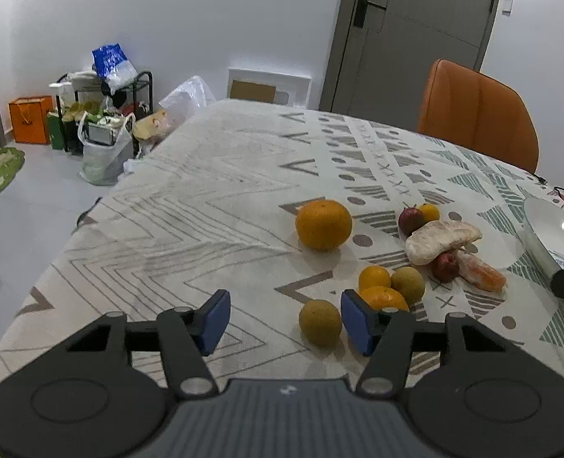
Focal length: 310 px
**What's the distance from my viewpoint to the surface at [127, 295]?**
0.18 metres

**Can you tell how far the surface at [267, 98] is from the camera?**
1.61 metres

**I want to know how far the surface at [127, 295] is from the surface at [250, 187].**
0.16 metres

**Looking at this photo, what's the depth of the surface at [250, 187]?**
0.30 metres

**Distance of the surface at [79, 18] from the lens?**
1.30 metres

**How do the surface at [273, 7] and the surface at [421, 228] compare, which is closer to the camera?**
the surface at [421, 228]

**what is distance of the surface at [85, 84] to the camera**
1.45 metres

